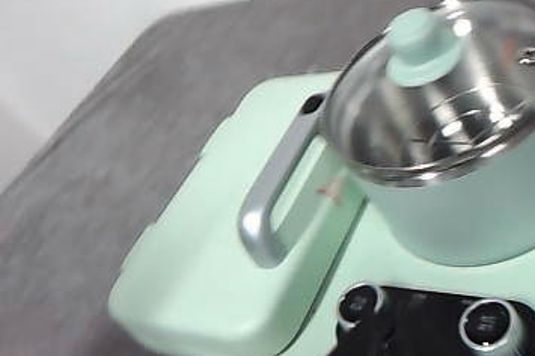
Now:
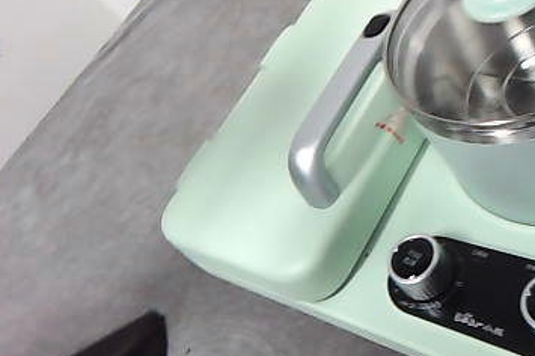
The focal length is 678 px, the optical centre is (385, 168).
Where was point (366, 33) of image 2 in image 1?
[304, 111]
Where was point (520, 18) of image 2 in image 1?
[440, 89]
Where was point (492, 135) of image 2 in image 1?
[421, 178]
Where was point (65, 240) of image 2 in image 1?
out of view
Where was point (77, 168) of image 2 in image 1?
[7, 273]
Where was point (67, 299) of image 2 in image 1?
out of view
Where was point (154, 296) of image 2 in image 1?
out of view
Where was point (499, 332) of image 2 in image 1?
out of view
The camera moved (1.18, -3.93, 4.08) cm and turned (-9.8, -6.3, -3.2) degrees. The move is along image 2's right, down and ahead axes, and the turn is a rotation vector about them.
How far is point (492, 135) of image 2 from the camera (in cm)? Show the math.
In image 1: (421, 178)
Lens distortion: small
Without the rotation = (421, 178) rotated by (9.8, 6.3, 3.2) degrees = (500, 65)
Disparity in y = 65 - 135 = -70 px
Pixels from centre = 65 - 168 = -103 px
Depth = (focal length · move down - pixels from centre · move ahead) / disparity = (678 · (-3.93) - (-103) · 4.08) / (-70) = (-2664.54 - (-420.24)) / (-70) = -2244.3 / (-70) = 32.1 cm
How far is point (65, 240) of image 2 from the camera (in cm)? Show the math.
In image 1: out of view, so can't triangulate
Depth by eye ≈ 70.2 cm
